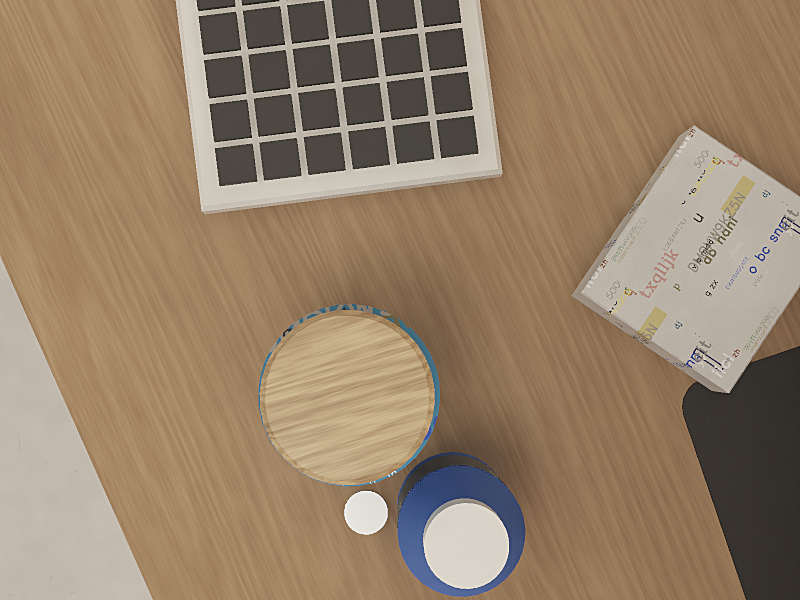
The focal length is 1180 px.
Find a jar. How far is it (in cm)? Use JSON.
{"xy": [349, 395], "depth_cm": 38.6}
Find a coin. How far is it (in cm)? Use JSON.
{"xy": [366, 512], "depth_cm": 51.2}
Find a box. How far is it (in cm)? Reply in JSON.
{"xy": [701, 261], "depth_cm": 49.0}
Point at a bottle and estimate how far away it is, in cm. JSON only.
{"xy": [458, 525], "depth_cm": 41.7}
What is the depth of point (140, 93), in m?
0.520
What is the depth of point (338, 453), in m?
0.385
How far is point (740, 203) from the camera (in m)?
0.491
